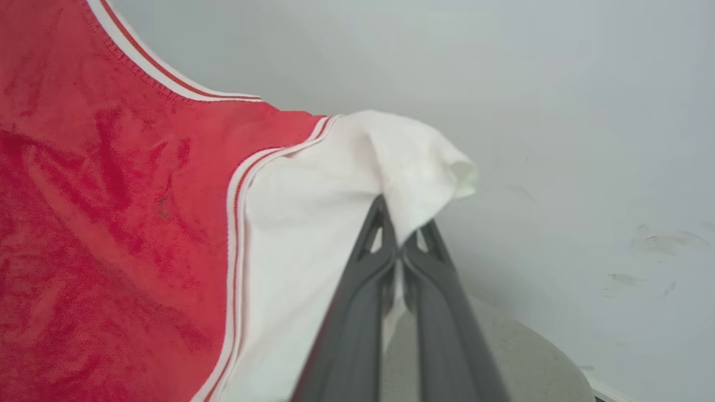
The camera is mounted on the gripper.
The image puts point (607, 72) at a depth of 352 mm.
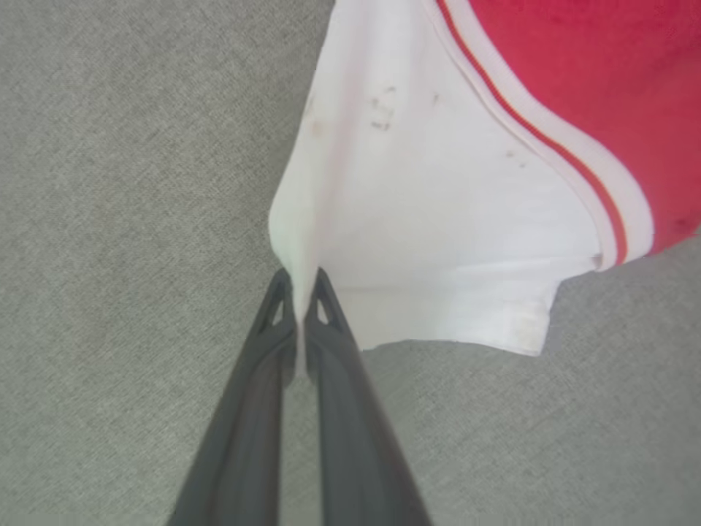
The image puts point (699, 360) at a depth of 166 mm.
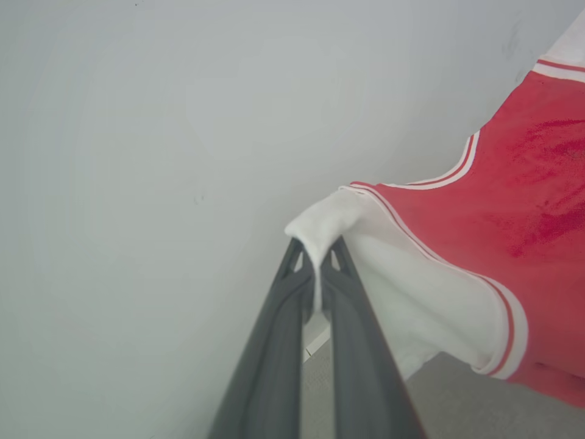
The image puts point (423, 160) at a depth of 497 mm.
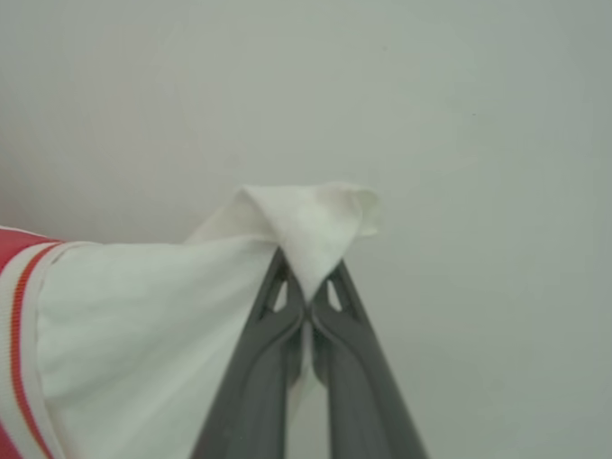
The image puts point (517, 302) at a depth of 315 mm.
